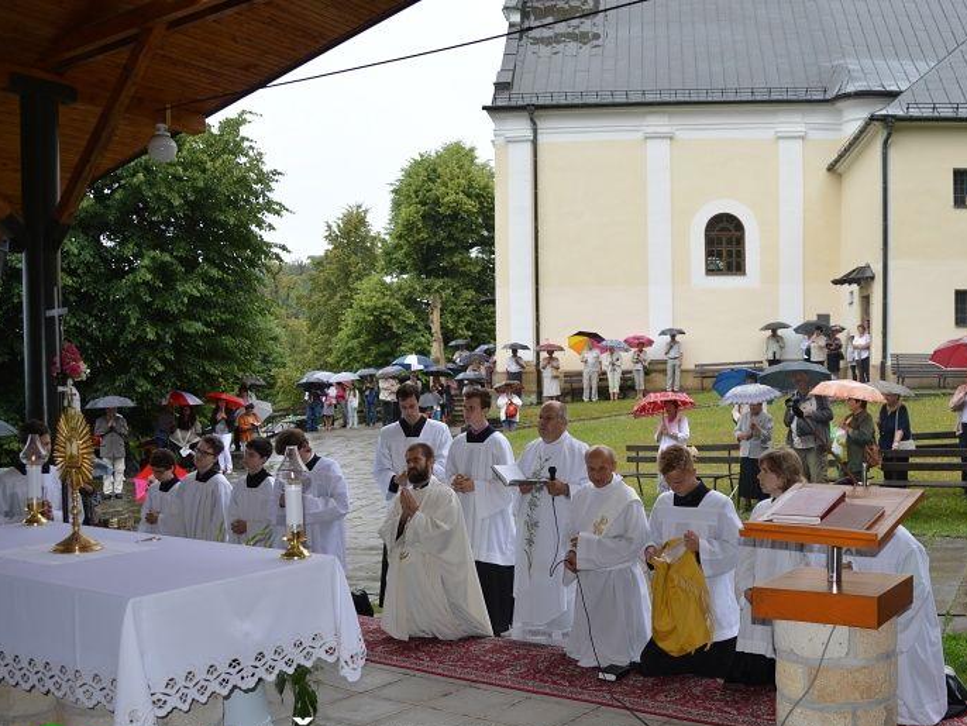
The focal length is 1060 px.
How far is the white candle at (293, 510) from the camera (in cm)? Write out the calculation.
Edges: (292, 483), (295, 532)
Physical size ≈ 24.6 cm
Size in pixels = √((295 − 292)² + (532 − 483)²) = 49 px
Distance = focal length × physical size / size in pixels = 1060 × 24.6 / 49 = 532.2 cm
